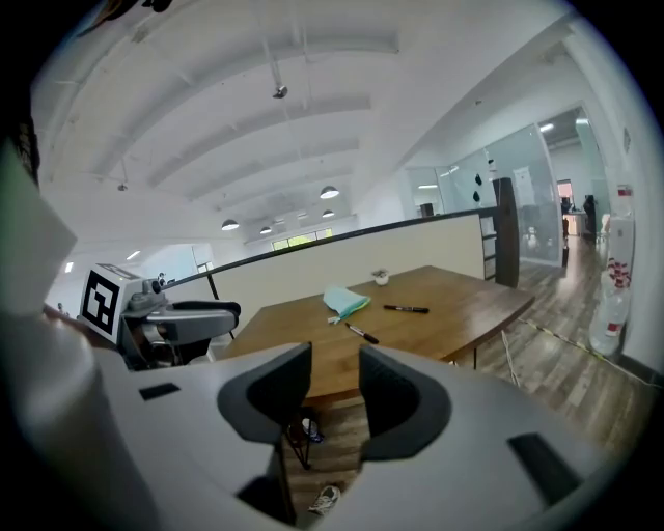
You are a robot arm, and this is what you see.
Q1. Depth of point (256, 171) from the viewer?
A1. 3.50 meters

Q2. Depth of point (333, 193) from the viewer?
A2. 4.09 meters

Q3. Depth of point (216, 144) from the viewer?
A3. 2.19 meters

